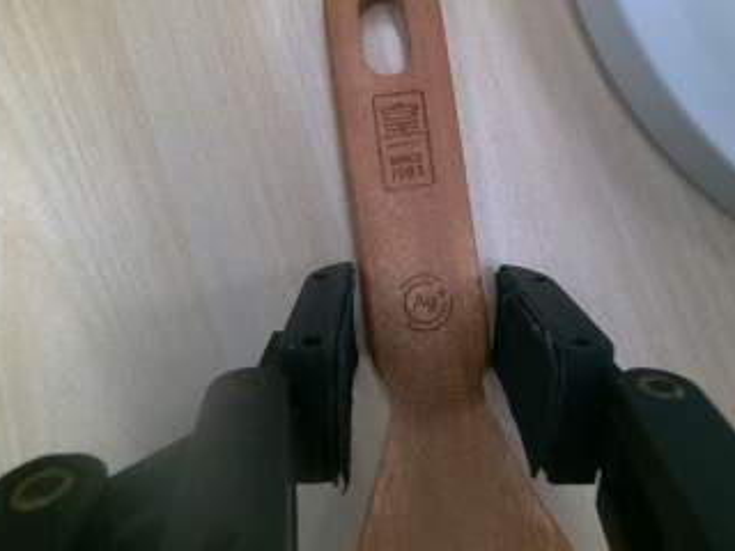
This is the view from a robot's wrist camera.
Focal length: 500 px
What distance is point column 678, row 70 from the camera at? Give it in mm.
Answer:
About 98 mm
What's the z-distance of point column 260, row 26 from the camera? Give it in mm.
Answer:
About 112 mm
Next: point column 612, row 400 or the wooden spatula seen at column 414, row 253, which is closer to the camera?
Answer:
Point column 612, row 400
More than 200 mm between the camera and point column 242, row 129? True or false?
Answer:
False
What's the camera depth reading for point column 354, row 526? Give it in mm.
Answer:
About 112 mm
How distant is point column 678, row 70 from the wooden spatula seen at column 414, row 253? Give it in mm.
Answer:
About 66 mm
